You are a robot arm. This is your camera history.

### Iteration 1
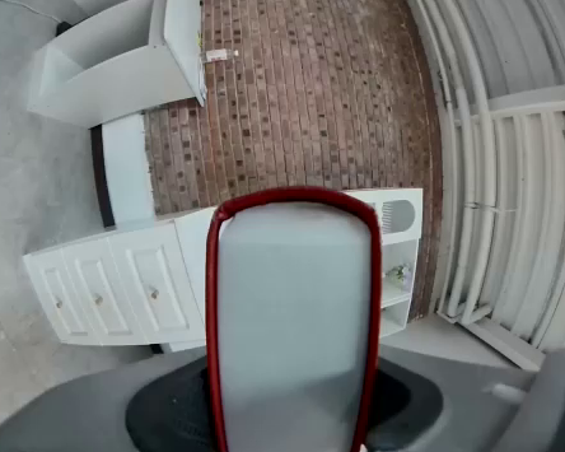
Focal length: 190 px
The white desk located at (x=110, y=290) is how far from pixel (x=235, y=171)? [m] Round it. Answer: 0.85 meters
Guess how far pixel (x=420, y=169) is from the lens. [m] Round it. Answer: 1.32 meters

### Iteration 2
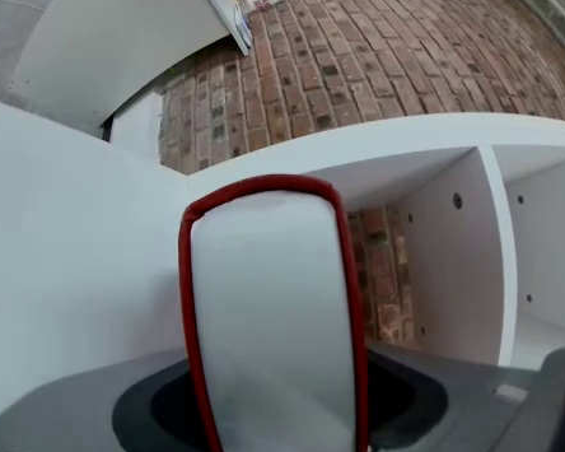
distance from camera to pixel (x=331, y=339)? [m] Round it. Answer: 0.06 meters
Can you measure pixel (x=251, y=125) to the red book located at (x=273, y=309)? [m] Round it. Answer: 0.55 meters
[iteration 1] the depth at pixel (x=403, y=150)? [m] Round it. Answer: 1.27 meters
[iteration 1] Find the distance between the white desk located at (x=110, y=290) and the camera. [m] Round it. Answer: 0.46 meters
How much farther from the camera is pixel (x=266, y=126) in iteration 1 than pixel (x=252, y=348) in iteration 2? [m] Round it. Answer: 1.03 meters
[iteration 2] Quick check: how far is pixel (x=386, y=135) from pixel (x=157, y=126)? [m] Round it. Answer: 0.79 meters
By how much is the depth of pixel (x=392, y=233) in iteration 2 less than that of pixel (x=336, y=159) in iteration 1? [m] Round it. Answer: 0.81 meters
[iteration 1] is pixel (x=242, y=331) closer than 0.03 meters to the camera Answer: no
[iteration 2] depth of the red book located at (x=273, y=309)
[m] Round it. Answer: 0.06 meters
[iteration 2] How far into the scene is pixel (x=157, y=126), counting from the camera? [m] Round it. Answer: 0.61 meters
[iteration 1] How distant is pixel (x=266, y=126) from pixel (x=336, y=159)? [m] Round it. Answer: 0.48 meters
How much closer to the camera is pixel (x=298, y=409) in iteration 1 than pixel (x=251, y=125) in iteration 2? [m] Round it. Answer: 0.46 meters
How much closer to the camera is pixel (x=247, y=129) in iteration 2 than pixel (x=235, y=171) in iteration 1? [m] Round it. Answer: 0.58 meters
